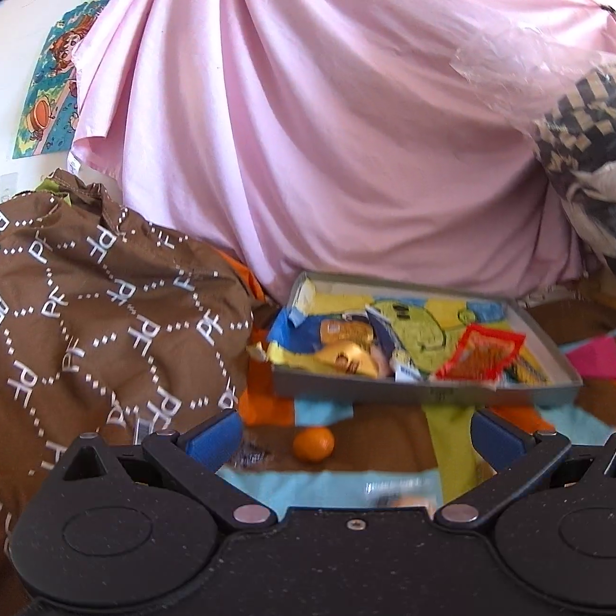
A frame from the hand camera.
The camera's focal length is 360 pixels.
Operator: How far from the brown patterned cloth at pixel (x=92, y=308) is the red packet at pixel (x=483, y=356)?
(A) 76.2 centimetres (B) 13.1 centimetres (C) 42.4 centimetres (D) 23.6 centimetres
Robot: (C) 42.4 centimetres
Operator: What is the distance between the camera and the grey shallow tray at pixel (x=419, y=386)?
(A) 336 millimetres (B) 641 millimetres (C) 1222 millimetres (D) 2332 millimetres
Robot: (A) 336 millimetres
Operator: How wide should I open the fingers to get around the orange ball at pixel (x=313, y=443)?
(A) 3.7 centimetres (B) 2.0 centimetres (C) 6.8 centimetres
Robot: (A) 3.7 centimetres
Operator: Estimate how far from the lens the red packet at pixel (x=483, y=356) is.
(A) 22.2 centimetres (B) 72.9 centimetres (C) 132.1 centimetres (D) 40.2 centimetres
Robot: (D) 40.2 centimetres
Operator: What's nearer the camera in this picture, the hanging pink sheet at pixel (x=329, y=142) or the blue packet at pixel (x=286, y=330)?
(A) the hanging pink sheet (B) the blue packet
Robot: (B) the blue packet
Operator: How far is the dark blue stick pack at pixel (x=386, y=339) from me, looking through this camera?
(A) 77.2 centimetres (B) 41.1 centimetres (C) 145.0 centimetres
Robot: (B) 41.1 centimetres
